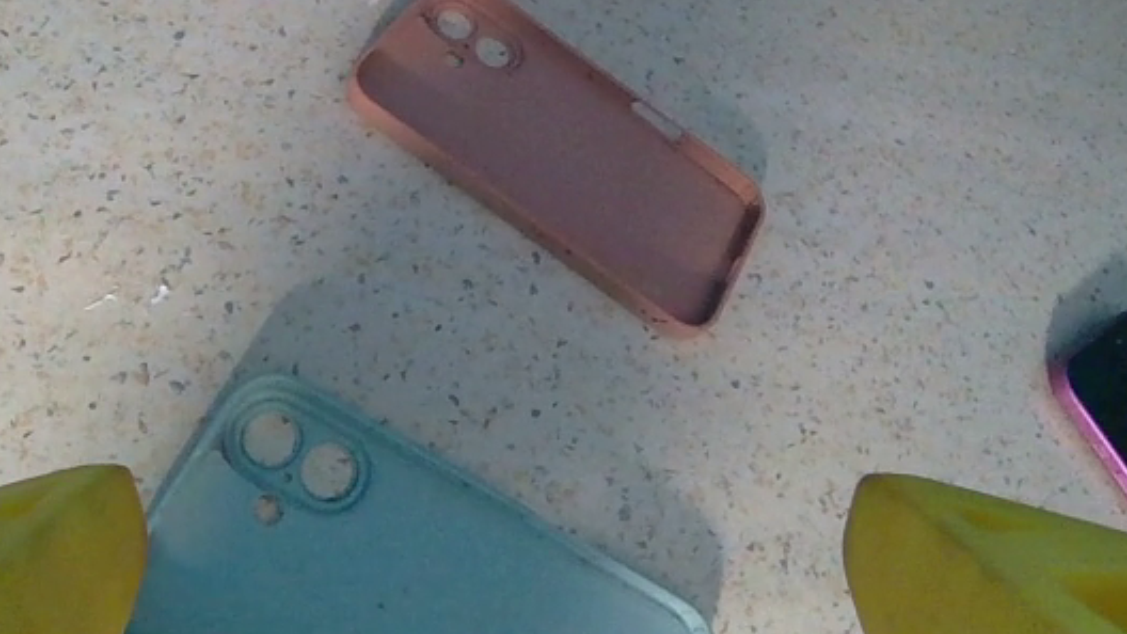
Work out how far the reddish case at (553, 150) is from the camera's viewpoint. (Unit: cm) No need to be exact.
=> Approx. 30 centimeters
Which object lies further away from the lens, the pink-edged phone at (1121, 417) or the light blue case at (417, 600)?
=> The pink-edged phone
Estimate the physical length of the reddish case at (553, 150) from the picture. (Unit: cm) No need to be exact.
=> Approx. 15 centimeters
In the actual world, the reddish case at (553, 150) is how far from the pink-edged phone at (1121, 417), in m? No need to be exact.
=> Approx. 0.24 meters
